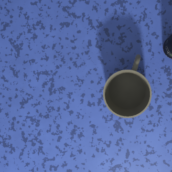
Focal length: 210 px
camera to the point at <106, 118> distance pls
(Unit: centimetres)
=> 49 centimeters.
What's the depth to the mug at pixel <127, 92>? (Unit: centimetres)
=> 48 centimeters.
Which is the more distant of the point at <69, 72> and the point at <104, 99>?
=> The point at <69, 72>.
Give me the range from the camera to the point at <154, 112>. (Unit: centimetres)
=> 47 centimeters.
